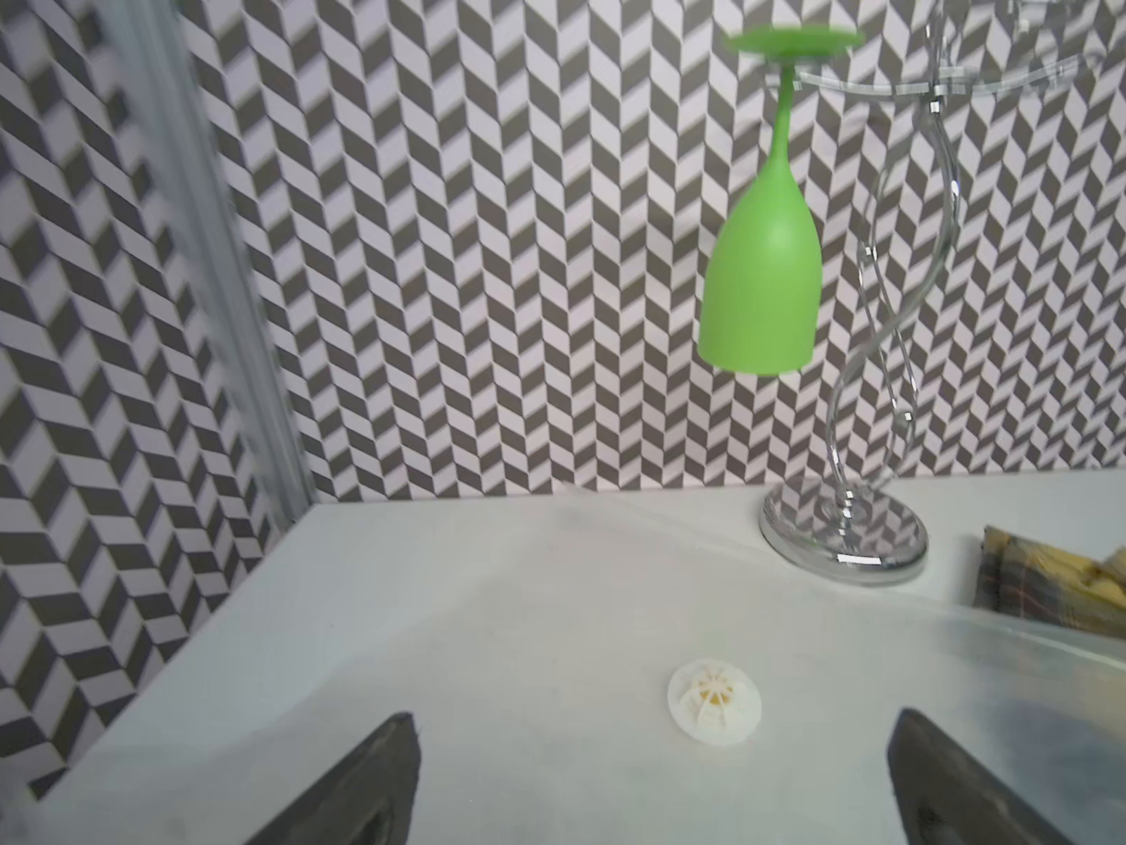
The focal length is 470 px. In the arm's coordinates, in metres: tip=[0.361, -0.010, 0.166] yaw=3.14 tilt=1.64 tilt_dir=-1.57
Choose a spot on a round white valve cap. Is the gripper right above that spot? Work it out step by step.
Round white valve cap: pixel (713, 696)
Spot straight below the gripper: below the image
Error right in the image ≈ 0.061 m
Error up in the image ≈ 0.135 m
Image right, in the arm's axes = (cos(yaw), sin(yaw)) = (cos(3.14), sin(3.14)) = (-1.000, 0.002)
Image up, in the arm's axes = (-sin(yaw), cos(yaw)) = (-0.002, -1.000)
Move = error right × image right + error up × image up = 0.061 × (-1.000, 0.002) + 0.135 × (-0.002, -1.000) = (-0.061, -0.135) m
New position = tip + move = (0.361, -0.010) + (-0.061, -0.135) = (0.300, -0.145) m
Distance to move = √((-0.061)² + (-0.135)²) = 0.148 m
Lined up (within 0.02 m)? 0.148 ≥ 0.02, so no
